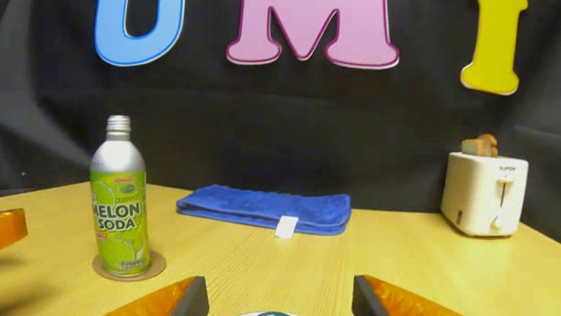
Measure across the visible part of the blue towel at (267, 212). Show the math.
Real span ≈ 37.4 cm
Edges: (176, 206), (349, 218)
Span in the image = √((349 - 176)² + (218 - 206)²) = 173 px
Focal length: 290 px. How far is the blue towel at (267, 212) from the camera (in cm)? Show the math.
Depth = focal length · real span / span in the image = 290 · 37.4 / 173 = 62.7 cm
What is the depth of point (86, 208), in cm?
51.8
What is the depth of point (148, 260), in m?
0.32
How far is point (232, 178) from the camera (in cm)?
74.8
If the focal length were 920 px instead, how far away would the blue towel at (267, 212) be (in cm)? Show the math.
Depth = focal length · real span / span in the image = 920 · 37.4 / 173 = 198.9 cm
